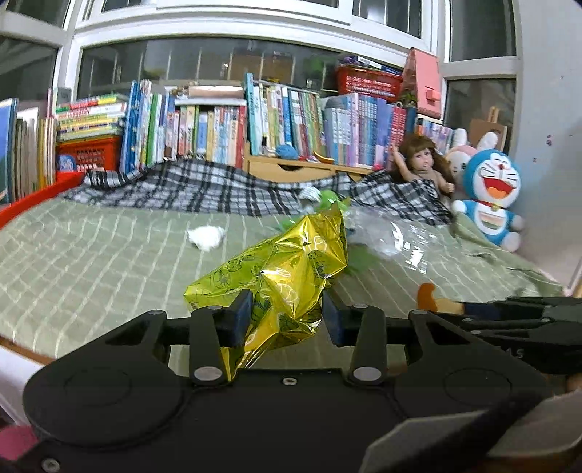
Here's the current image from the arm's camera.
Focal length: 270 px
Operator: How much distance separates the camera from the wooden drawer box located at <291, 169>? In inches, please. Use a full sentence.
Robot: The wooden drawer box located at <291, 169> is at a depth of 29.5 inches.
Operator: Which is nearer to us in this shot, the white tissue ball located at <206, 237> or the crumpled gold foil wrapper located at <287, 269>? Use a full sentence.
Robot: Between the crumpled gold foil wrapper located at <287, 269> and the white tissue ball located at <206, 237>, the nearer to the camera turns out to be the crumpled gold foil wrapper.
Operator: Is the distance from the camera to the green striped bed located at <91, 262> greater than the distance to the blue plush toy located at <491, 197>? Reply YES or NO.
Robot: NO
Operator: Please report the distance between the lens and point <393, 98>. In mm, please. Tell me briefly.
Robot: The range from the camera to point <393, 98> is 760 millimeters.
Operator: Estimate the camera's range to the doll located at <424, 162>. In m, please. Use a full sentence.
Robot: Seen from the camera, the doll located at <424, 162> lies at a depth of 0.678 meters.
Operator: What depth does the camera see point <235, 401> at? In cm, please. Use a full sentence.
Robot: The estimated depth of point <235, 401> from the camera is 5.0 centimeters.
